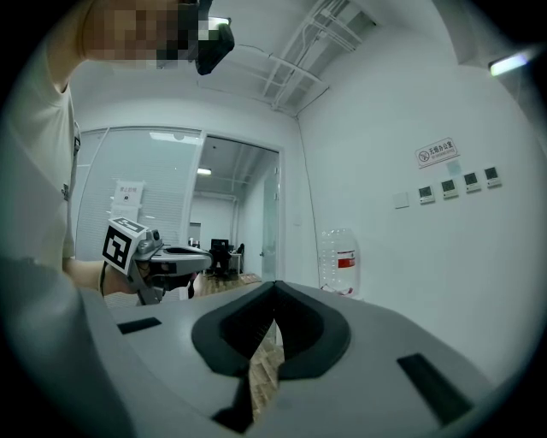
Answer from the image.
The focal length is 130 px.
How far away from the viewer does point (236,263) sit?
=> ~14.0 ft
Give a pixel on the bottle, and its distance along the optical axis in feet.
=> (339,262), 2.3 ft
